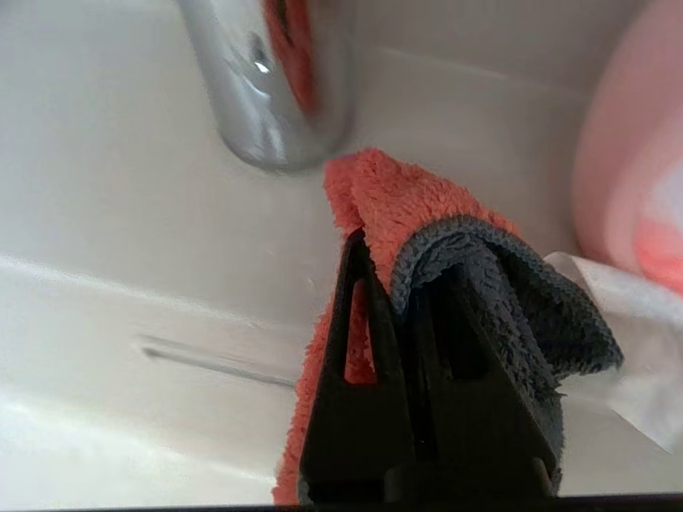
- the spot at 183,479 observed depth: 23.7 centimeters
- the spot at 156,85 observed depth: 17.6 centimeters
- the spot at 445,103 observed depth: 17.4 centimeters
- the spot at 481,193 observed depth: 15.9 centimeters
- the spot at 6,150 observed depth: 16.4 centimeters
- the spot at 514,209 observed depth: 15.7 centimeters
